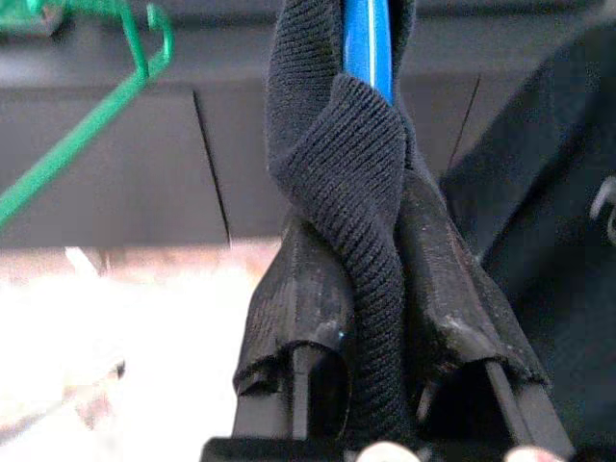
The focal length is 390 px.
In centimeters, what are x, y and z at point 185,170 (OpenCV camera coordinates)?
(-18.3, -8.4, 57.7)

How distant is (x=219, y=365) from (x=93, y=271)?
17.51 inches

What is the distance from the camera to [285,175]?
0.064m

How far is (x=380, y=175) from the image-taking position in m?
0.063

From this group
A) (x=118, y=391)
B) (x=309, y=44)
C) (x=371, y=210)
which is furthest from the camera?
(x=118, y=391)

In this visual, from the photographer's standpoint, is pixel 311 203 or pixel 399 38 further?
pixel 399 38

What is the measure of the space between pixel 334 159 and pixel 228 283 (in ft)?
3.220

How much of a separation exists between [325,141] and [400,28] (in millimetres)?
50

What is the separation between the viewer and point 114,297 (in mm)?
983

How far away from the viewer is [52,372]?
2.814ft

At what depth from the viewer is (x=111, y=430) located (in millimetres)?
782

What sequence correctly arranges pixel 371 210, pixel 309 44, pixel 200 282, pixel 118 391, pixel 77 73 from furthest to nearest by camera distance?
pixel 200 282 > pixel 118 391 > pixel 77 73 > pixel 309 44 > pixel 371 210

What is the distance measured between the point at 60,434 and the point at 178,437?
241mm

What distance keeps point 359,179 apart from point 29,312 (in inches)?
45.62

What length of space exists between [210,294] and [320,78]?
961mm

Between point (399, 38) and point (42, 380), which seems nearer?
point (399, 38)

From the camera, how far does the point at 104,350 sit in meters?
0.890

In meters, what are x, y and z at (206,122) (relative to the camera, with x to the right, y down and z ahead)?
(-0.135, -0.139, 0.515)

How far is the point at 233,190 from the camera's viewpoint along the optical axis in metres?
0.624

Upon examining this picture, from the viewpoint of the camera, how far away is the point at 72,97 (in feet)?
1.536

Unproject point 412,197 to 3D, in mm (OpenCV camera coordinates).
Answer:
(20, -5, 73)

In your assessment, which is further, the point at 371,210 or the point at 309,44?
the point at 309,44

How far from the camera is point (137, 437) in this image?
30.47 inches
